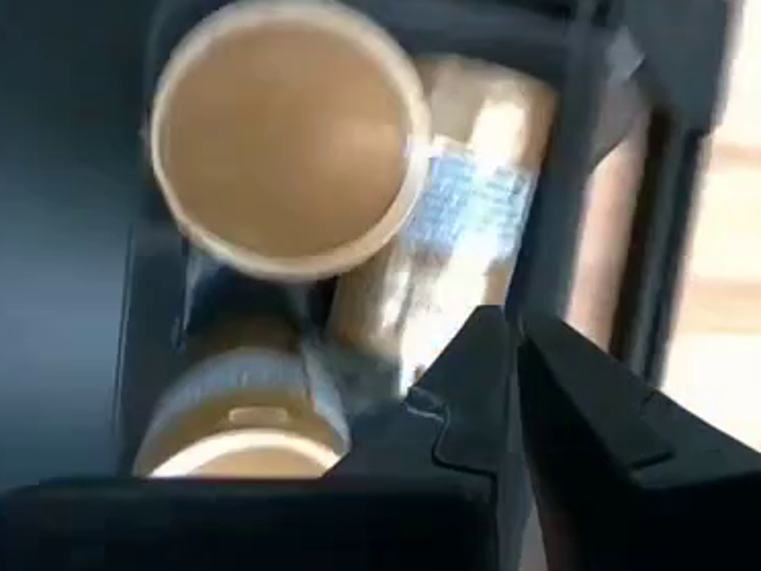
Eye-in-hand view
### What depth would a depth sensor at the camera report for the tan lid at <289, 115>?
14.5 centimetres.

### Sideways adjustment for the tan lid at <289, 115>?
4.8 centimetres to the left.

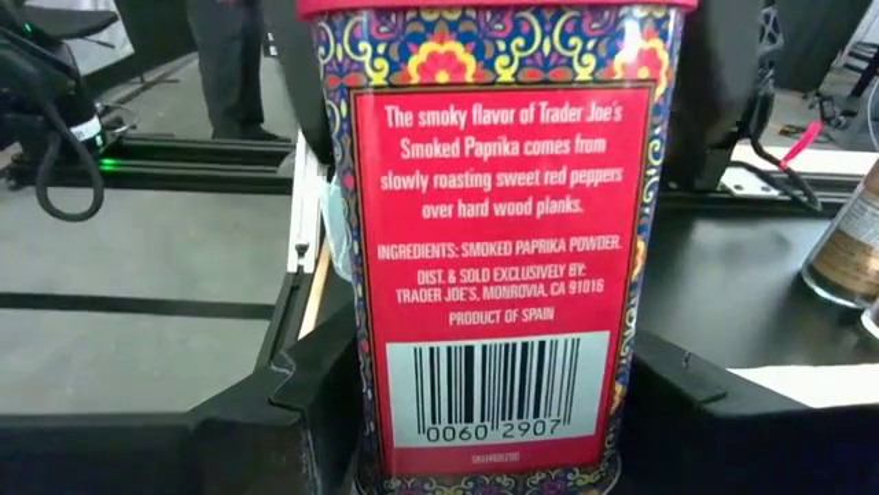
### What depth would a depth sensor at the camera report for the red blocky spice container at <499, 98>?
5.4 centimetres.

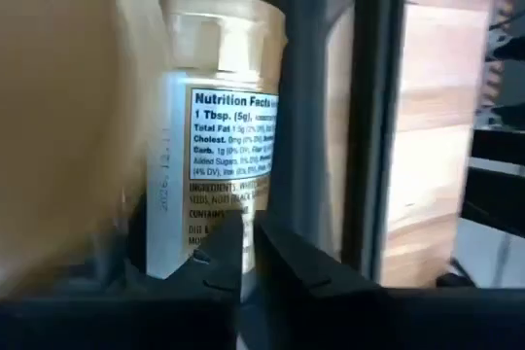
### What depth would a depth sensor at the camera report for the tan lid?
10.5 centimetres.

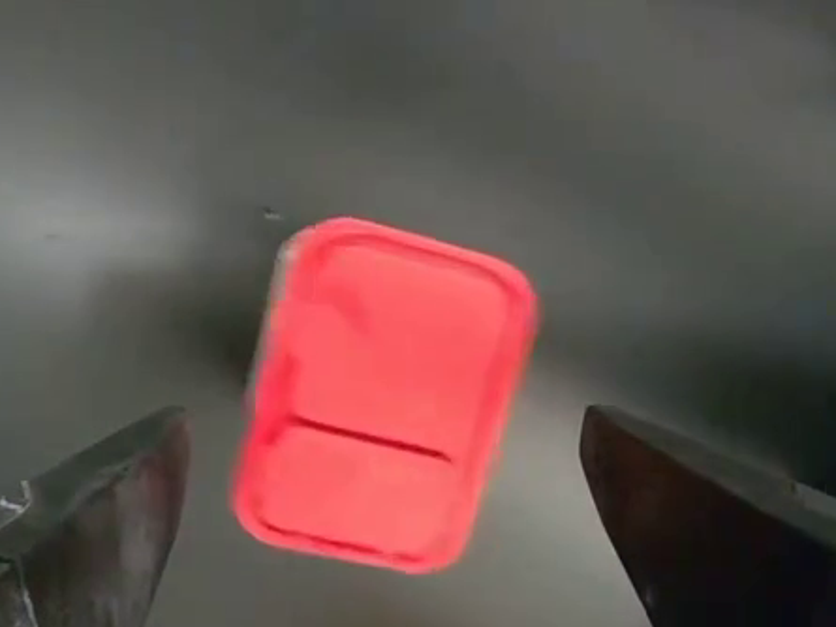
### What depth would a depth sensor at the camera report for the red blocky spice container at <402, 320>?
11.4 centimetres.

